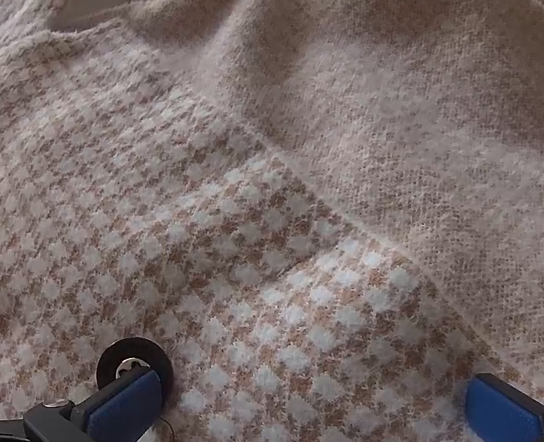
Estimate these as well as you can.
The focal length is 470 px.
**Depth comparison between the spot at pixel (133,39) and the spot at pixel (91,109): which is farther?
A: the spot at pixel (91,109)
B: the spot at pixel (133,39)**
B: the spot at pixel (133,39)

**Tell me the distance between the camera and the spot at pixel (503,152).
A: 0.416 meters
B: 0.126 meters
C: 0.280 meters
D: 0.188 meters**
D: 0.188 meters

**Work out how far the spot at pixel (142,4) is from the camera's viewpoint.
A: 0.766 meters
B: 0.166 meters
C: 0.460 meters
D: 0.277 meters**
D: 0.277 meters

